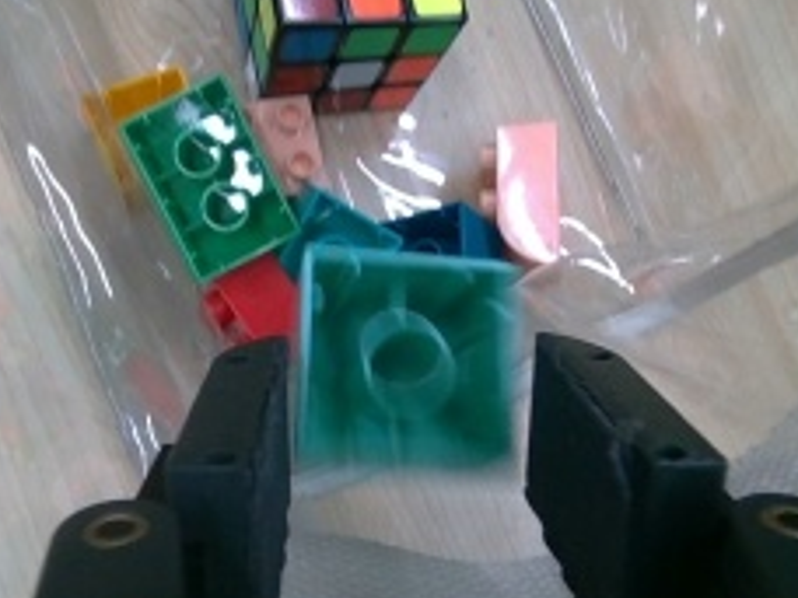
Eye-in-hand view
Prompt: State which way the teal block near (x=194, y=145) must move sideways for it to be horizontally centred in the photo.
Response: Right

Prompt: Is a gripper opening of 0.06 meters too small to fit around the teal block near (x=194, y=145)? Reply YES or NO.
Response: NO

